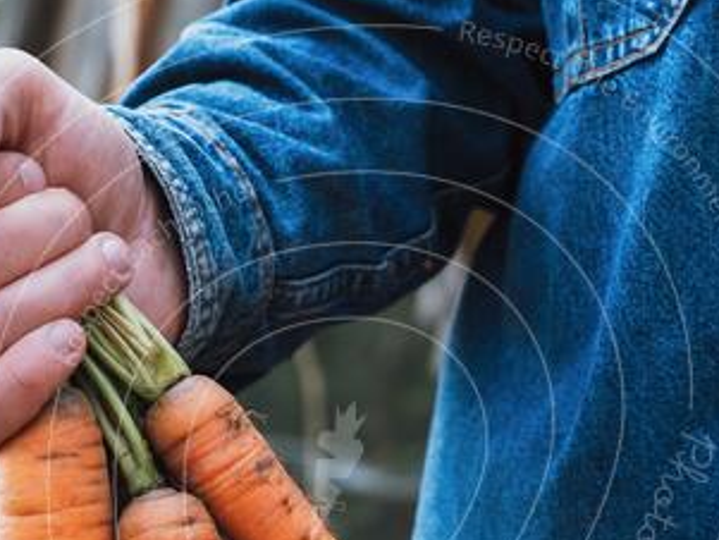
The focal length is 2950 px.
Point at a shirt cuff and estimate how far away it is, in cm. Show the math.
Pixel: (209, 228)
Edge pixels: (170, 101), (242, 352)
Apparent size = sqrt((242 - 170)**2 + (352 - 101)**2) = 261 px
Real size ~ 7.3 cm
Depth = focal length * real size / apparent size = 2950 * 7.3 / 261 = 82.5 cm
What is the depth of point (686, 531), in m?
0.83
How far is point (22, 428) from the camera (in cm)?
80.1
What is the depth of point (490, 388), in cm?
89.3
